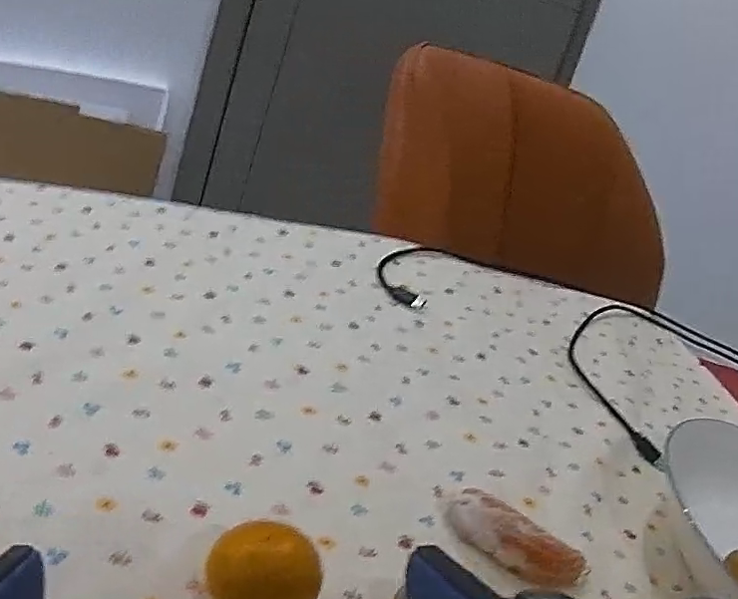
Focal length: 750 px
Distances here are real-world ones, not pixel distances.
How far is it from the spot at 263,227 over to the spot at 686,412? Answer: I get 13.4 inches.
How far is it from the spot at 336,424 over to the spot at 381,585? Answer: I get 3.8 inches.
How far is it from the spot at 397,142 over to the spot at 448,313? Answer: I get 7.4 inches.
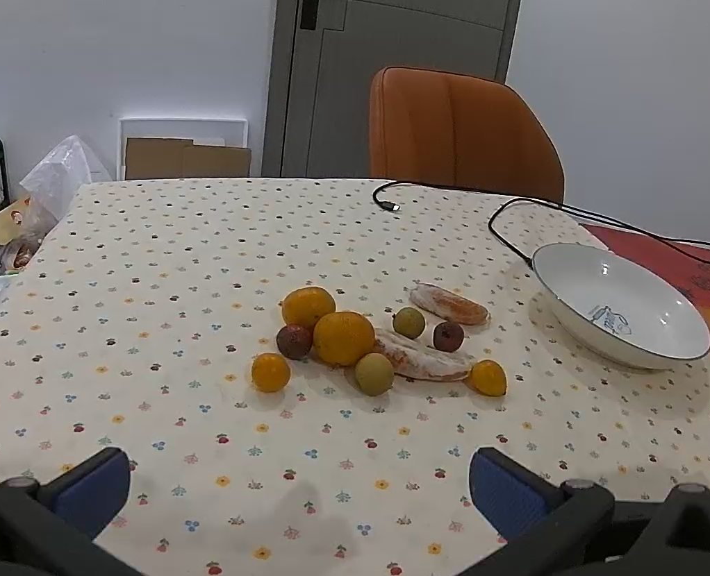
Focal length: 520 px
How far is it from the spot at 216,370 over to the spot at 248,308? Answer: I get 3.0 inches.
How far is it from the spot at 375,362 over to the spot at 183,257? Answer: I get 8.6 inches.
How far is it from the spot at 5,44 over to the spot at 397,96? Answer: I get 57.9 inches.
